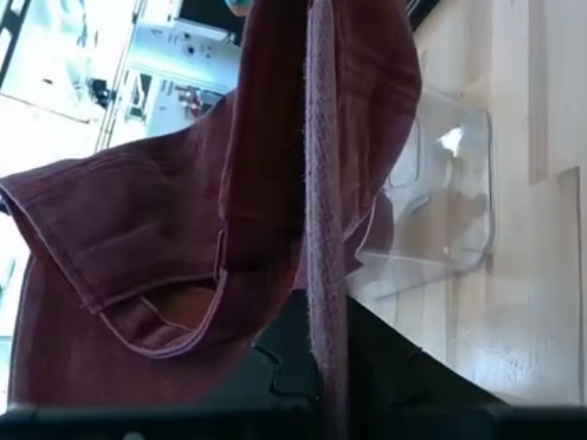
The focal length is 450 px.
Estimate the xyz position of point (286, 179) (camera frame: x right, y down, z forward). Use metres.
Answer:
(-0.002, -0.011, 0.129)

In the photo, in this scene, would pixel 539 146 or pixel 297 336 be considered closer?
pixel 297 336

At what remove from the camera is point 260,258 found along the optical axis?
131 mm

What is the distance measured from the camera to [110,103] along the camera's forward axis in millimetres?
3800

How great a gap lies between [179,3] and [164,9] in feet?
0.529

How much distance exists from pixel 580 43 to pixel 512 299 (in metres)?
0.179

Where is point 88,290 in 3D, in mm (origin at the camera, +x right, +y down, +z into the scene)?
(-74, 26, 160)

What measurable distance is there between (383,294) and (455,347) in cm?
15.5

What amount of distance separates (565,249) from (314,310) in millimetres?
263

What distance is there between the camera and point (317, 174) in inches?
3.49

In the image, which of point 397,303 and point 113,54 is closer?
point 397,303

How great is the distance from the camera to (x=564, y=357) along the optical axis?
265mm

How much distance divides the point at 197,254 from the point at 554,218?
0.242m

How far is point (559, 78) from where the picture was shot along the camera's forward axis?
0.320 meters

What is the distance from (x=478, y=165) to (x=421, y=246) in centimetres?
10.2

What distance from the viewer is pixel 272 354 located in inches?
2.84

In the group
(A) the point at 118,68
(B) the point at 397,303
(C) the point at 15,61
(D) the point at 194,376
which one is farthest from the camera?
(A) the point at 118,68

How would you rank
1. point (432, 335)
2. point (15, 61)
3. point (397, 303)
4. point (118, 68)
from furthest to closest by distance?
point (118, 68)
point (15, 61)
point (397, 303)
point (432, 335)

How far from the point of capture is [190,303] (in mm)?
166

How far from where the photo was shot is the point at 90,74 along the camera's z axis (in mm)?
3731

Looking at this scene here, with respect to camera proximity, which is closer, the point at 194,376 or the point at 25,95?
the point at 194,376

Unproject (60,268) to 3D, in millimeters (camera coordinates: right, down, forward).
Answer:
(-87, 18, 164)

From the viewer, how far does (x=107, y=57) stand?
12.580ft
